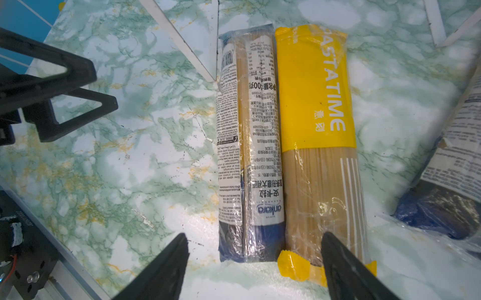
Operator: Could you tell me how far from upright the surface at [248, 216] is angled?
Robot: Roughly 87 deg
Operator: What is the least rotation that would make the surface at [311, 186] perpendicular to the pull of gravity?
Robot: Roughly 11 deg
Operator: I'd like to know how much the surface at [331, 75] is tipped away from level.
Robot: Roughly 14 deg
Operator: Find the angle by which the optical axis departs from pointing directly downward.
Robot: Roughly 20 deg
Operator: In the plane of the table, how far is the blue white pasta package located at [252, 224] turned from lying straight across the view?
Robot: Roughly 89 deg
